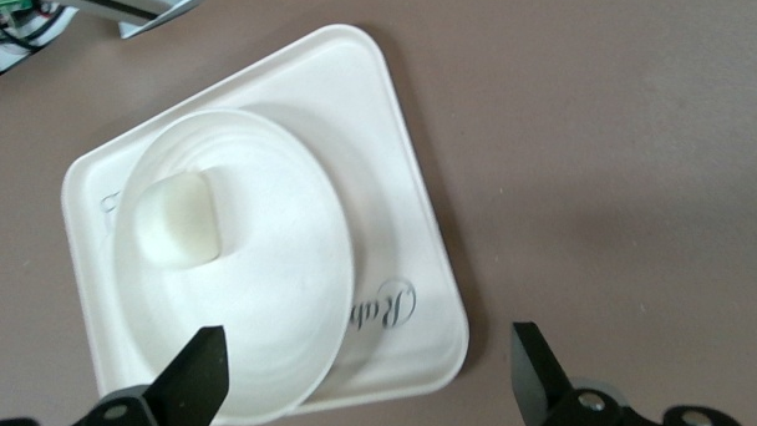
Query: What is the projected distance from the fingertips to the tray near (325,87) along the approach direction?
Result: 0.154 m
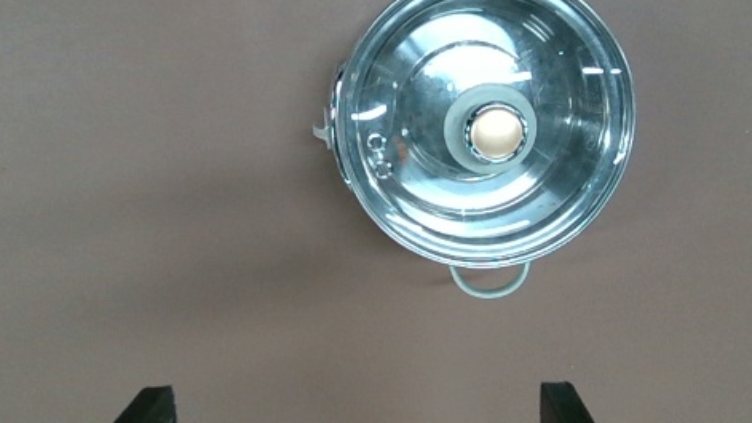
Query: What is the projected distance from the fingertips to the pot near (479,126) along the approach direction?
Result: 0.288 m
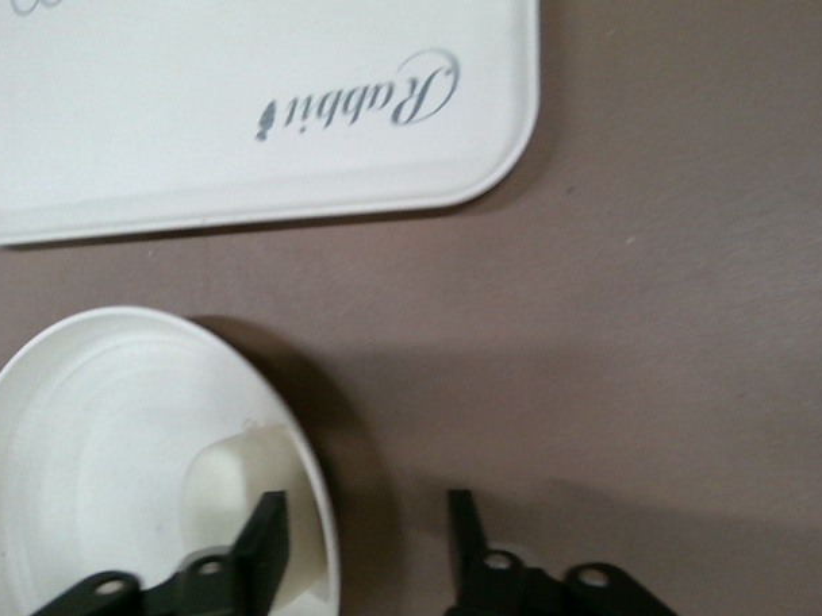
Query: What is the projected distance from the fingertips to the round plate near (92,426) along the approach direction?
Result: 0.088 m
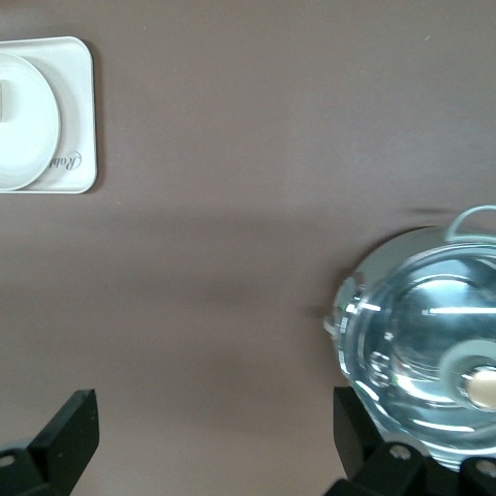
Query: What is the projected distance from the fingertips to the pot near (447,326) along the approach direction?
Result: 0.308 m
